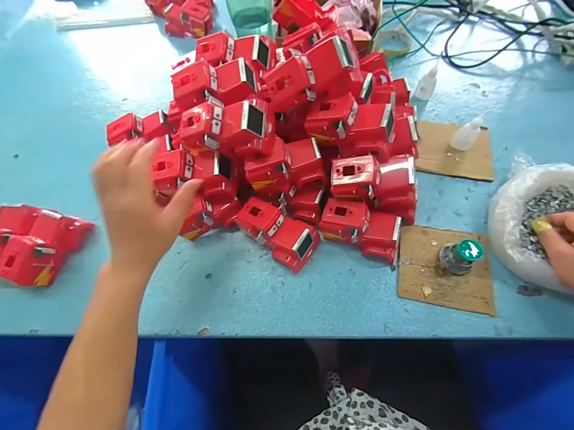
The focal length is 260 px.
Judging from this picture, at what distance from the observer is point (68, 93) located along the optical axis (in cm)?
73.1

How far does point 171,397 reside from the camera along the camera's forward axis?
43.8 centimetres

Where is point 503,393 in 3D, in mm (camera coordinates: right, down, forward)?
(454, 374, 554)

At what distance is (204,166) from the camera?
16.95 inches

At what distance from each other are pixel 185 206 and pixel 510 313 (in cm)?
47.1

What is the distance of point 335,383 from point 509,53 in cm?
85.3

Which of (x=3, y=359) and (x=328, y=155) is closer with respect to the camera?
(x=328, y=155)

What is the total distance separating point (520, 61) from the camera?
1.998ft

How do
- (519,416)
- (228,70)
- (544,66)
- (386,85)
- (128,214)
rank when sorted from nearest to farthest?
1. (128,214)
2. (228,70)
3. (386,85)
4. (519,416)
5. (544,66)

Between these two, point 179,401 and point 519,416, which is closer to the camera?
point 179,401

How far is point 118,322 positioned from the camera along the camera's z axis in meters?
0.296

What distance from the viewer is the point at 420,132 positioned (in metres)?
0.513

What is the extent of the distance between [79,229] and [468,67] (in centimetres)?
86.4

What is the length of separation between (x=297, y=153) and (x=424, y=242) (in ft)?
0.823

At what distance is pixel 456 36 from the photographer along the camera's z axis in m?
0.727

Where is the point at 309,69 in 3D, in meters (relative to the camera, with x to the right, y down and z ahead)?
(0.030, -0.192, 0.348)

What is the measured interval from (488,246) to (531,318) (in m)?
0.109

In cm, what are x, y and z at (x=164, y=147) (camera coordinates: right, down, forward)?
(-22.3, -12.3, 48.2)

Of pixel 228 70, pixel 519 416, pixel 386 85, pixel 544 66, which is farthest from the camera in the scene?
pixel 544 66

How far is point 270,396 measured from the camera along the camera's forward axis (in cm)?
62.2

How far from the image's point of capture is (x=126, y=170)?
0.962 ft

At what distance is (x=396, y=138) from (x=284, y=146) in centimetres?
17.6
